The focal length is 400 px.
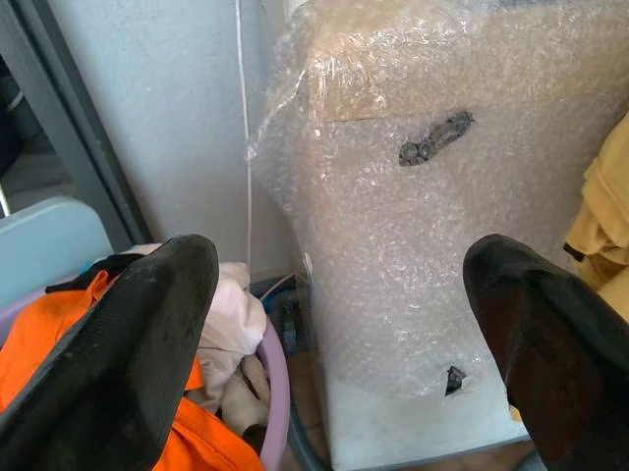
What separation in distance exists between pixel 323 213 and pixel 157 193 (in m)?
0.702

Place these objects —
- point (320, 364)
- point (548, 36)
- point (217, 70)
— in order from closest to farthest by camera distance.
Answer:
point (548, 36), point (320, 364), point (217, 70)

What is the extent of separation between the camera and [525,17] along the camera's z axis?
0.781ft

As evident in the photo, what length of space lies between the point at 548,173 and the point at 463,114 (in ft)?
0.294

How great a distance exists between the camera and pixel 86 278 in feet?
1.245

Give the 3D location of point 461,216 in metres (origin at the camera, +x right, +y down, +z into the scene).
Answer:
(0.109, -0.014, 0.308)

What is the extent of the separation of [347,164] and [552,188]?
0.534 ft

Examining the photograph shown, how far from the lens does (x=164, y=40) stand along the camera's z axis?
0.716m

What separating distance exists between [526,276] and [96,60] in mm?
839

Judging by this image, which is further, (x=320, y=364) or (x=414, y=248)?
(x=320, y=364)

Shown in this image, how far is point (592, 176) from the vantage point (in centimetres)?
27.9

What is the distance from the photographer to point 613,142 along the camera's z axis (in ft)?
0.864

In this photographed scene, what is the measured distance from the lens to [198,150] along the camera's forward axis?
0.861 metres

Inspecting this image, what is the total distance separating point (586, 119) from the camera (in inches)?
10.91

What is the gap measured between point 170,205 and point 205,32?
0.389 metres

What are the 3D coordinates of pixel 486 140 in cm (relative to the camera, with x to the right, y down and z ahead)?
(11.6, -6.5, 27.7)

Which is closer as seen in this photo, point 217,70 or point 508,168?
point 508,168

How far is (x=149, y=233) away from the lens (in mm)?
949

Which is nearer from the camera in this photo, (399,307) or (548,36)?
(548,36)

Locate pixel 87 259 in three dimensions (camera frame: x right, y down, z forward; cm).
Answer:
(-28.2, 3.1, 48.0)

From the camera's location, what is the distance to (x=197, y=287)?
0.089m

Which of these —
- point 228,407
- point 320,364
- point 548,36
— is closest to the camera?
point 548,36

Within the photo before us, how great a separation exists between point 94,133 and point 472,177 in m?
0.735
